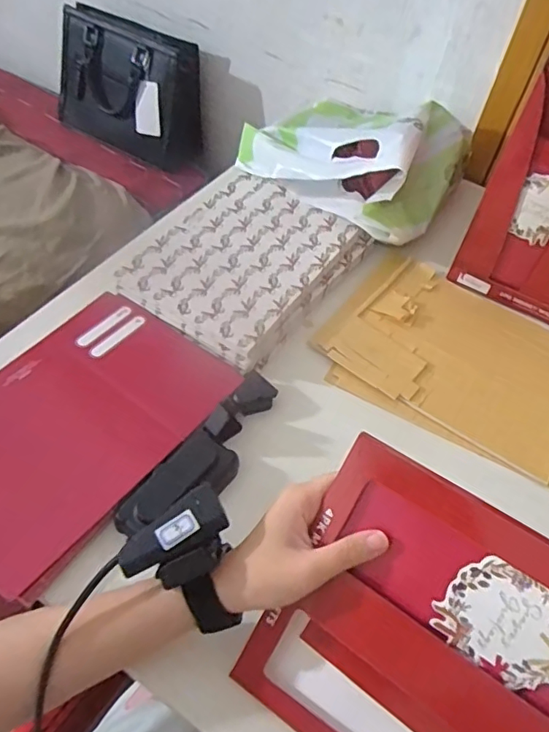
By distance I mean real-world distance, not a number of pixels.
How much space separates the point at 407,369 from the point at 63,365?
335 mm

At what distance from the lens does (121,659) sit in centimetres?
36.2

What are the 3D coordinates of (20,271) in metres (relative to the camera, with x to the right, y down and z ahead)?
(-0.353, -0.131, 0.763)

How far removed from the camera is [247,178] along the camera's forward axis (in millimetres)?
696

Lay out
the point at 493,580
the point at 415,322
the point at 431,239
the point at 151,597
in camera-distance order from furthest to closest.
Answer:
the point at 431,239 → the point at 415,322 → the point at 151,597 → the point at 493,580

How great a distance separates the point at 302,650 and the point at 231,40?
902 millimetres

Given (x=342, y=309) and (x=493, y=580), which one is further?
(x=342, y=309)

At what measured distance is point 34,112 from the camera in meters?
1.120

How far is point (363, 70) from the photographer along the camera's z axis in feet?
2.645

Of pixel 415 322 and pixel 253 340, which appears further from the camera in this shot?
pixel 415 322

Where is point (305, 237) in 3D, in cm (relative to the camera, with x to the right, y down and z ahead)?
(3.6, -15.0, 63.8)

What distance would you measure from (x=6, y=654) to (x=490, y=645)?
30.3 centimetres

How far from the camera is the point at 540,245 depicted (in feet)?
1.858

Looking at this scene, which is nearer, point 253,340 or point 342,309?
point 253,340

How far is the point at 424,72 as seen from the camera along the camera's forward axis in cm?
76.5

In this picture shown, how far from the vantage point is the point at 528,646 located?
0.995 feet

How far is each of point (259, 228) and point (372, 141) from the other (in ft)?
0.518

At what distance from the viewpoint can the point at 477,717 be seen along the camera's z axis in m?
0.315

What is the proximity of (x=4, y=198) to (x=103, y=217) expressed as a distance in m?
0.162

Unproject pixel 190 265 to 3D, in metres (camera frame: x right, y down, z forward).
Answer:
(-0.090, -0.108, 0.593)

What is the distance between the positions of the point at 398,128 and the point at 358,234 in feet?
0.399

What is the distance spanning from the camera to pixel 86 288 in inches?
22.93

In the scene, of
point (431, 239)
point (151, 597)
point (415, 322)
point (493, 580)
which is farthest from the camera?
point (431, 239)
